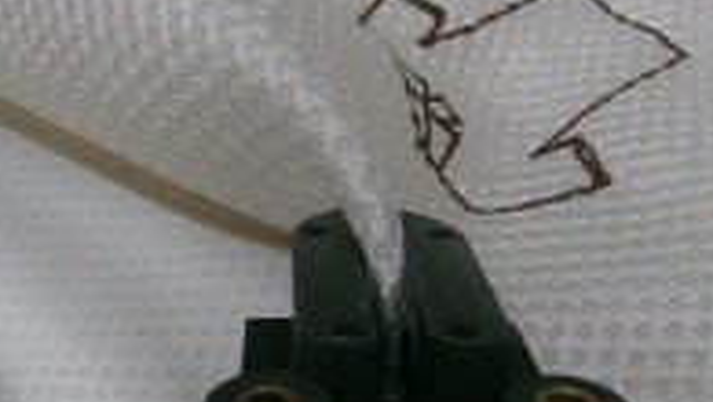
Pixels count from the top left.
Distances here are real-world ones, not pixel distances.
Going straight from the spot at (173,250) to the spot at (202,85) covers 0.04m.
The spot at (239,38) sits 0.11m from the camera.
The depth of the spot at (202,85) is 0.12m.
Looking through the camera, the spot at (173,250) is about 0.14m away.
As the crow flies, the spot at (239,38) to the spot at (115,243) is 0.05m.
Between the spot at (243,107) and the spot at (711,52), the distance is 0.12m.
